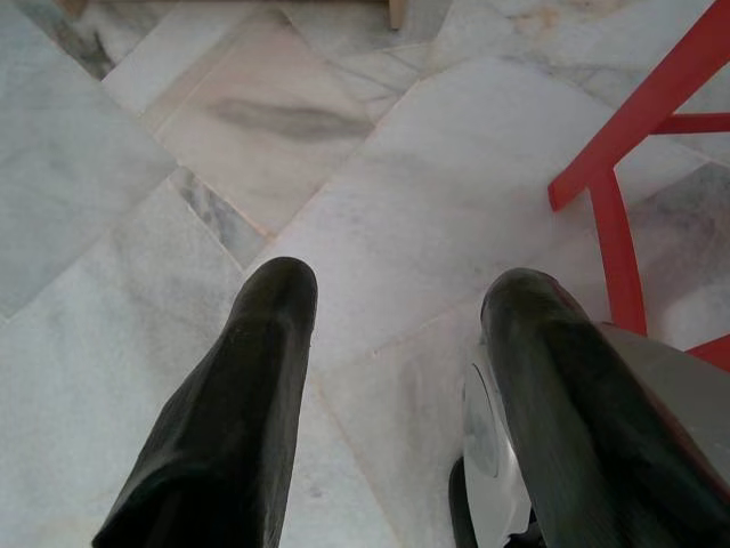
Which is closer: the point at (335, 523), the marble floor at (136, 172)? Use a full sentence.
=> Between the point at (335, 523) and the marble floor at (136, 172), the one more in the foreground is the point at (335, 523).
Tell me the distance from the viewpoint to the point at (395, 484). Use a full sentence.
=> The point at (395, 484) is at a depth of 51.3 centimeters.
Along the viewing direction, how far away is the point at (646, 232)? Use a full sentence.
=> From the lens, the point at (646, 232) is about 58.1 centimeters away.
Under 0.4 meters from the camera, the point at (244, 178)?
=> no
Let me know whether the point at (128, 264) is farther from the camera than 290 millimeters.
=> yes
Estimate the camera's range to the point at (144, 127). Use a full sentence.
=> In camera coordinates, the point at (144, 127) has a depth of 72.0 centimeters.
